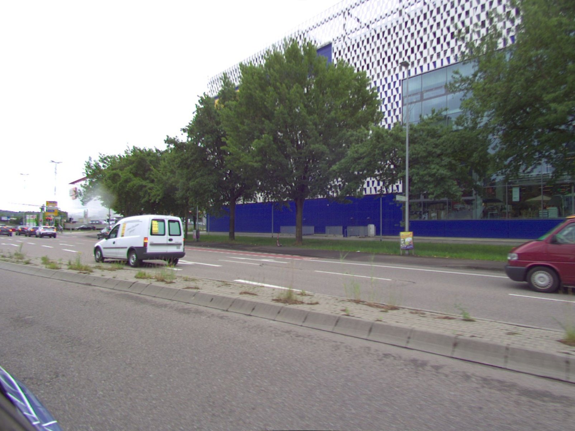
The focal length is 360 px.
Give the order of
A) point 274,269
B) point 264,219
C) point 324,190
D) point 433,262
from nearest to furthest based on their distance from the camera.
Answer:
1. point 274,269
2. point 433,262
3. point 324,190
4. point 264,219

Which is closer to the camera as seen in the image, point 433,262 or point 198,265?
point 198,265

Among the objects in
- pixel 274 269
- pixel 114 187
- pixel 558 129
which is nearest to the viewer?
pixel 274 269

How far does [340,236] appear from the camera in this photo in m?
44.6

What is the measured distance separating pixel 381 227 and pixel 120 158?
141 feet

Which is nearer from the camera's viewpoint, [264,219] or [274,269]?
[274,269]

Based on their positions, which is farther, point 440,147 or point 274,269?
point 440,147

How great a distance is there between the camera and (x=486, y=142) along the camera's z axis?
64.7 feet

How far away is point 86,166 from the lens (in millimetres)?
55827

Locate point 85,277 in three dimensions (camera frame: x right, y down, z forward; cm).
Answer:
(-484, 146, 887)

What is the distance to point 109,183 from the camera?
53.6 meters

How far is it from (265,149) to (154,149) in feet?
98.1

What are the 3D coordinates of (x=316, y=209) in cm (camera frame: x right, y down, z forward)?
(394, -69, 4763)

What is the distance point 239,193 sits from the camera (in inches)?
1442

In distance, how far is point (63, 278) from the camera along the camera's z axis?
30.3ft

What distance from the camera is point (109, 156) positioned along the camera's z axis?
58.6m

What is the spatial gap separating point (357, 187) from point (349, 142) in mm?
3810

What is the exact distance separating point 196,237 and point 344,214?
33.5m

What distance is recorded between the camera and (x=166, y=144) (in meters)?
35.8

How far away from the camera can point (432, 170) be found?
19.7m

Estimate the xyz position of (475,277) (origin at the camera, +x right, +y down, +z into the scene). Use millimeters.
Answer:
(5894, 1898, 10946)

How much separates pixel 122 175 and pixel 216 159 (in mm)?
22109

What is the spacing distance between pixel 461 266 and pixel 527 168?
707cm
